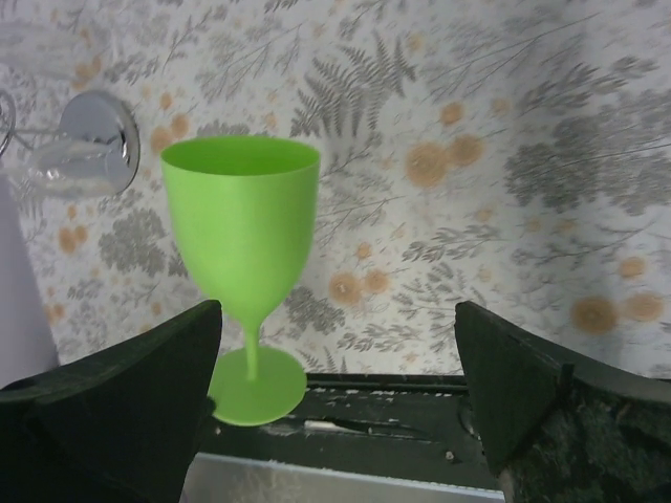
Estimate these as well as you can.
Q: Quick one: fingertip distance to the green plastic goblet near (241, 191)?
A: 7.6 cm.
